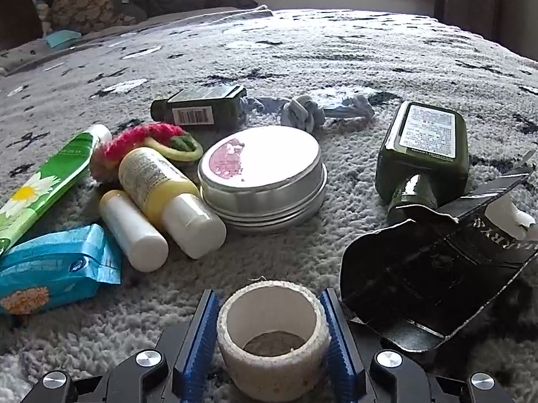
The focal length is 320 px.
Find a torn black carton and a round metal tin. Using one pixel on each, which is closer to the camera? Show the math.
Torn black carton: pixel (434, 280), depth ≈ 11.5 cm
Round metal tin: pixel (264, 180), depth ≈ 14.8 cm
Compare the depths: 11.5 < 14.8
Answer: torn black carton
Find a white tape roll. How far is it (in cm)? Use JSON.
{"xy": [272, 340], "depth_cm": 10.8}
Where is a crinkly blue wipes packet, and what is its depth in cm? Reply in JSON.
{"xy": [42, 274], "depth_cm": 11.9}
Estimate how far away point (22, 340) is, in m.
0.109
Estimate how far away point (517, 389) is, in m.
0.078
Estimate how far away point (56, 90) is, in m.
0.481
